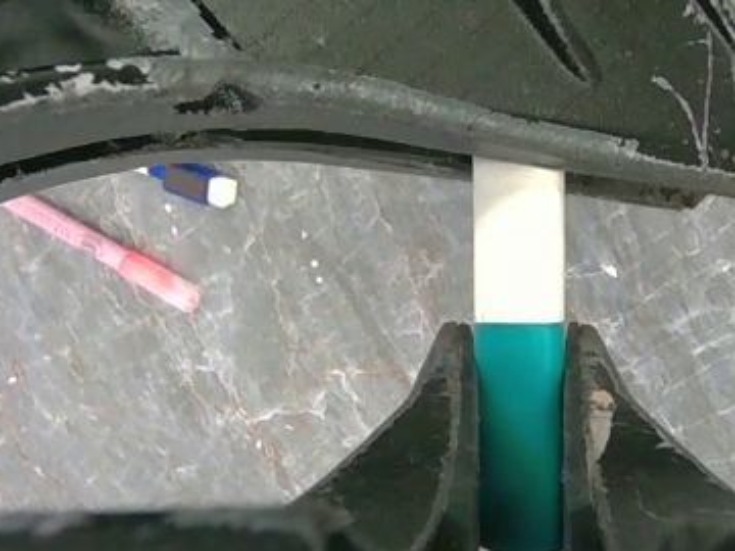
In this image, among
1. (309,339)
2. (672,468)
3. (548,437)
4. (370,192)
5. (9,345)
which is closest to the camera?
(672,468)

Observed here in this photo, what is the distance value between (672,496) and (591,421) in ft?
0.071

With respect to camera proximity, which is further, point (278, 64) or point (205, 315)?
point (205, 315)

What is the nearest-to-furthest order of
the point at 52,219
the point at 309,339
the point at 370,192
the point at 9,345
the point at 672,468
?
the point at 672,468, the point at 370,192, the point at 309,339, the point at 52,219, the point at 9,345

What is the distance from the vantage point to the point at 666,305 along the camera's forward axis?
325mm

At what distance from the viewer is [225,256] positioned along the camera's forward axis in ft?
1.375

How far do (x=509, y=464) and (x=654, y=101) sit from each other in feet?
0.171

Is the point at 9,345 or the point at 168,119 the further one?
the point at 9,345

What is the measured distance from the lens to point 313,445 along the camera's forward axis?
0.429 meters

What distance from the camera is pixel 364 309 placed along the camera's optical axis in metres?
0.392

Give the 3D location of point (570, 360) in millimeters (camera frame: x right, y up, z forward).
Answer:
(28, -12, 120)

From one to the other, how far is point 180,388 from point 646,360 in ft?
0.762

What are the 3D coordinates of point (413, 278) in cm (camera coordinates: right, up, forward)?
(2.0, -0.1, 37.5)

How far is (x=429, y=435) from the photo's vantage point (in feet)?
0.318

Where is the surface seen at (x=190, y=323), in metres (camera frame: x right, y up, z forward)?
(-0.081, -0.022, 0.442)

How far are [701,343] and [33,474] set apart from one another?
0.376 m

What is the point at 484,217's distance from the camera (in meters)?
0.118

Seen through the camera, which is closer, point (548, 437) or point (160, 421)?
point (548, 437)

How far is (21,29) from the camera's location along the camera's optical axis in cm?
8.7

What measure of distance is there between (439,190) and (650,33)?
0.822ft

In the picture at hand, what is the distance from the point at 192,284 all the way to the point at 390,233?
11.0cm

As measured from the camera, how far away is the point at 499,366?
0.120m

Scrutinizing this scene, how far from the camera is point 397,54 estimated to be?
99 millimetres
